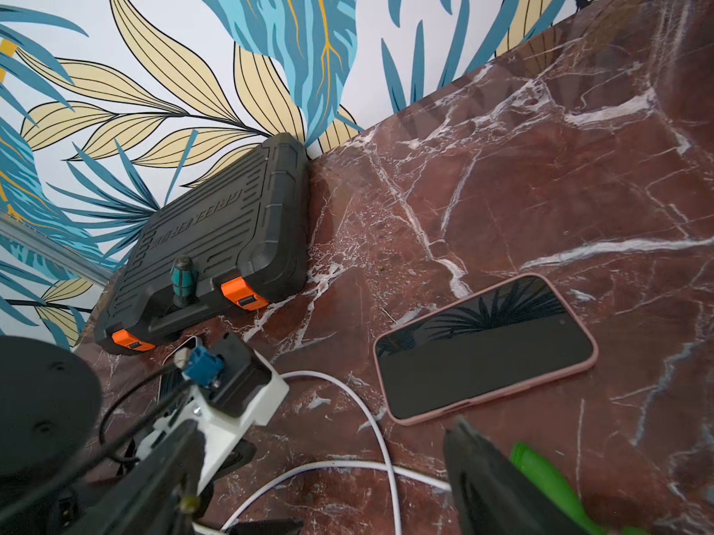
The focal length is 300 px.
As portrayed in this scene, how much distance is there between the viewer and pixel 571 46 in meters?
0.393

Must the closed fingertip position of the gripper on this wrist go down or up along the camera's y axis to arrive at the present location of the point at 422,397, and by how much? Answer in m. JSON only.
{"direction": "down", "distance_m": 0.046}

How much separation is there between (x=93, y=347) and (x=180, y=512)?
702mm

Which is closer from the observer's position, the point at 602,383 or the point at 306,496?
the point at 602,383

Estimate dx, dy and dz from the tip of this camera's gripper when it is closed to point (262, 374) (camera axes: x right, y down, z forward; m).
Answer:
(-0.044, 0.008, 0.073)

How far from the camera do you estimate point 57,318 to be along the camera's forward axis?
64.4 cm

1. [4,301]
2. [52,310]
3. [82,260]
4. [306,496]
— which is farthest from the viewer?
[82,260]

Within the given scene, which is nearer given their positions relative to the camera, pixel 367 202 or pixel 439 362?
pixel 439 362

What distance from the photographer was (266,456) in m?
0.284

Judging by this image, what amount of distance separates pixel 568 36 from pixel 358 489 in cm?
53.2

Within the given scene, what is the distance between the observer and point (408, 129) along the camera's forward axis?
458 millimetres

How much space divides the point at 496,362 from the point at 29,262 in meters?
0.960

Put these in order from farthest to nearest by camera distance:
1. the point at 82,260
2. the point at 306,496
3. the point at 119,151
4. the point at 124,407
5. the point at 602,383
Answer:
the point at 82,260 → the point at 119,151 → the point at 124,407 → the point at 306,496 → the point at 602,383

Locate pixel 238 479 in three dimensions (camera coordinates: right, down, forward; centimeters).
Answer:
(-11.6, 19.2, 28.3)

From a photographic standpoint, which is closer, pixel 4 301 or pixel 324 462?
pixel 324 462

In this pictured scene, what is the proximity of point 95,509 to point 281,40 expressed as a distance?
51.9cm

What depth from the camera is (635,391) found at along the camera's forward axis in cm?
20.7

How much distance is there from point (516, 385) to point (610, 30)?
40.7 cm

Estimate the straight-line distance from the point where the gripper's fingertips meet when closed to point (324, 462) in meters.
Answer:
0.194

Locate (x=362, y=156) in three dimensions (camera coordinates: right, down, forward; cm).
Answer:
(0.6, -16.3, 47.6)

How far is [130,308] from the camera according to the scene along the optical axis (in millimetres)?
405

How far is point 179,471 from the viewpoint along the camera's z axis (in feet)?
0.249

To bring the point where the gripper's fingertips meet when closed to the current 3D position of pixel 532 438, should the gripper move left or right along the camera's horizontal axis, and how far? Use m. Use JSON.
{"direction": "right", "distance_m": 0.124}

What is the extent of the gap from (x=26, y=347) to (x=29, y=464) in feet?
0.150

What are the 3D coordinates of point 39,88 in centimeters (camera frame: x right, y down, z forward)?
(-51.8, -27.2, 42.8)

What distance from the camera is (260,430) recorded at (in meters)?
0.302

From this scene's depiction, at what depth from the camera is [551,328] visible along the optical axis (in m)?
0.234
